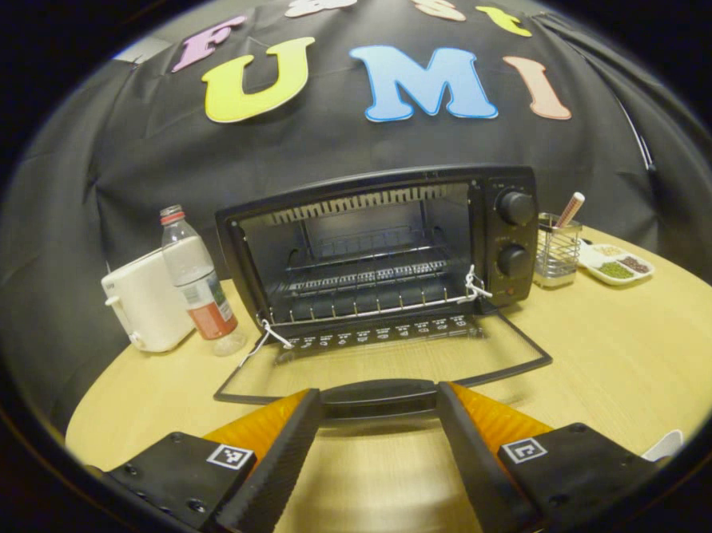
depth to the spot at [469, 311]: 29 centimeters
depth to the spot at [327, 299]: 36 centimeters
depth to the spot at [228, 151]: 54 centimeters
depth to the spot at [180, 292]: 28 centimeters
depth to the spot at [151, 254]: 34 centimeters
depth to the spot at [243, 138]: 53 centimeters
